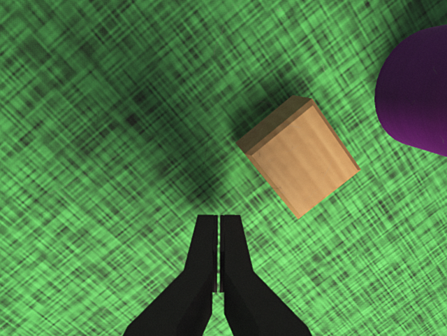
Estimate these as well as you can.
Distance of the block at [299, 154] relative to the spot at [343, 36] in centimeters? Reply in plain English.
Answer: From the spot at [343, 36] to the block at [299, 154] it is 5.0 centimeters.
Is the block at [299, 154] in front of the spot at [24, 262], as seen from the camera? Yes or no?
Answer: yes
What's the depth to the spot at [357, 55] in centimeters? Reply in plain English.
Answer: The spot at [357, 55] is at a depth of 12.1 centimeters.
